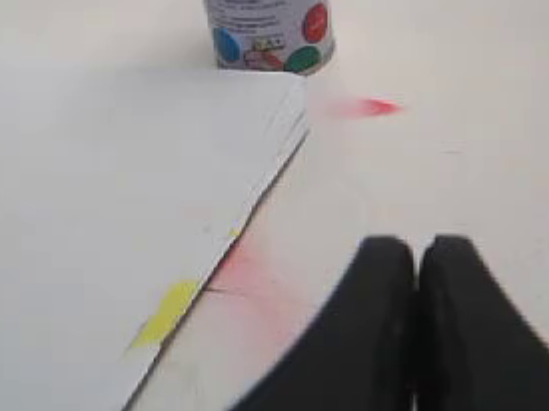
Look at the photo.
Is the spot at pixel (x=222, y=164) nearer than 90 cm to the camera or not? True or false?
true
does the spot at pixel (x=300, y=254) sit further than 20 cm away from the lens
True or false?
true
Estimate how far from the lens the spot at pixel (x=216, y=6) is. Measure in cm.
46 cm
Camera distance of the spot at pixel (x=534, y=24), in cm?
49 cm
